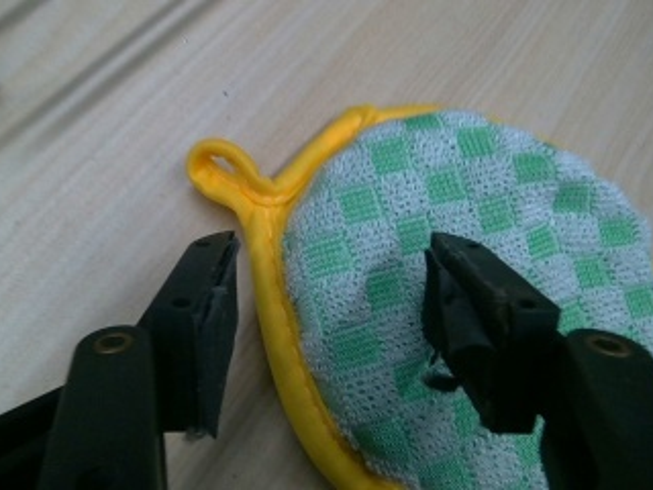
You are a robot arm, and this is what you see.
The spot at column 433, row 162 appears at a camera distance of 122 millimeters.
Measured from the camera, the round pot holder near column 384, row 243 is 112 millimeters away.
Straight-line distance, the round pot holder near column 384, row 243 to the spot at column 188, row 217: 59 millimeters.
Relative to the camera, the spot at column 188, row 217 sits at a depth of 129 millimeters.
